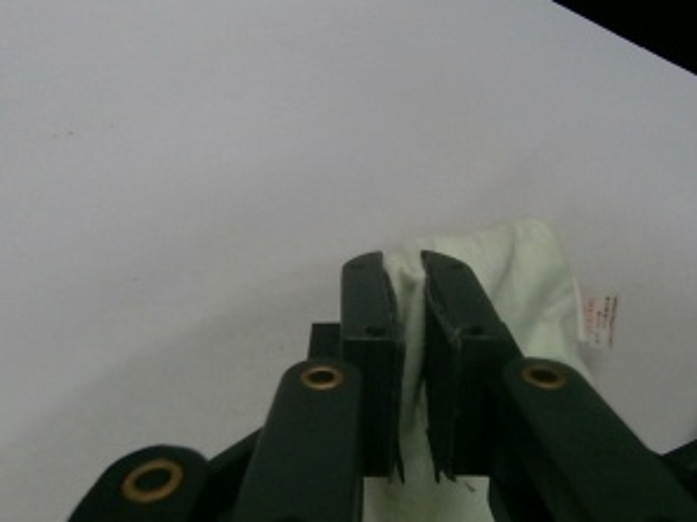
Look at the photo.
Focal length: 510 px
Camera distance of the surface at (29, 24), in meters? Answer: About 0.282 m.
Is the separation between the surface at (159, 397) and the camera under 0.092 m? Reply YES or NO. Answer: NO
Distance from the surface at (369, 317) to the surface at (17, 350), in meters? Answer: They're about 0.134 m apart.
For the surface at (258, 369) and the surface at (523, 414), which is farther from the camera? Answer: The surface at (258, 369) is farther.
